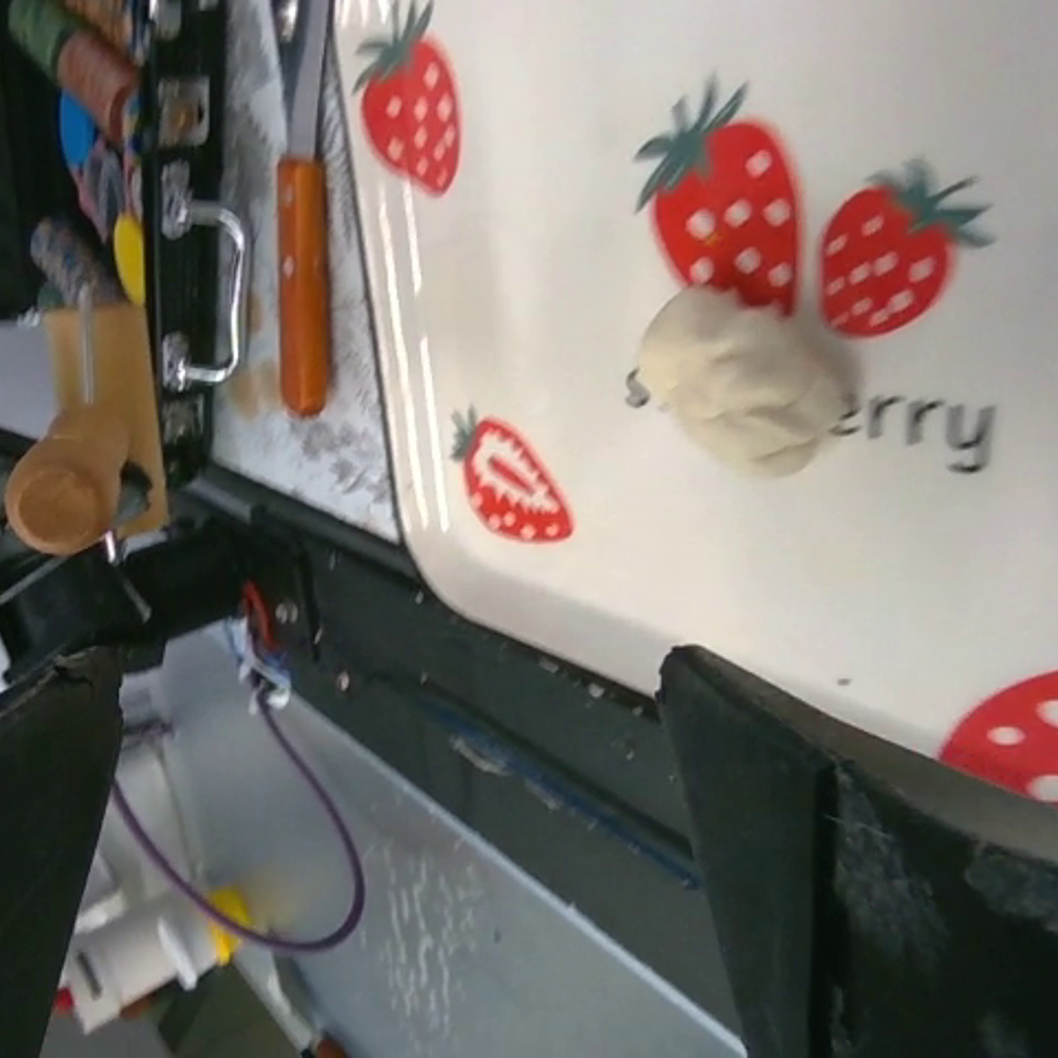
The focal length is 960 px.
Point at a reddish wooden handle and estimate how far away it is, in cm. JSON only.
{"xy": [300, 170], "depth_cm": 40.0}
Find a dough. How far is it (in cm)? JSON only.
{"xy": [735, 373], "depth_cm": 23.1}
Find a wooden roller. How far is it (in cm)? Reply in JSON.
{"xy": [67, 474], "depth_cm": 24.3}
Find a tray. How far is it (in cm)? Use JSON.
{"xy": [1021, 583], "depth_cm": 21.6}
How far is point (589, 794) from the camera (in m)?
0.39
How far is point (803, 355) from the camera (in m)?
0.23
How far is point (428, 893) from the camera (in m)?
0.54
